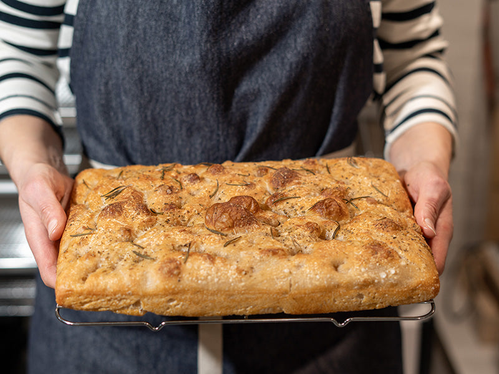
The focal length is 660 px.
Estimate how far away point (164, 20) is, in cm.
74.3
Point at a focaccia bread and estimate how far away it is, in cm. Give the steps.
Location: (242, 239)
Endpoints: (62, 242), (423, 239)
Size in pixels = √((423 − 62)² + (242 − 239)²) = 361 px
True size ≈ 35.5 cm
Distance = focal length × true size / size in pixels = 660 × 35.5 / 361 = 64.9 cm
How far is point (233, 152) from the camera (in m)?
0.802
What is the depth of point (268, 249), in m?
0.628
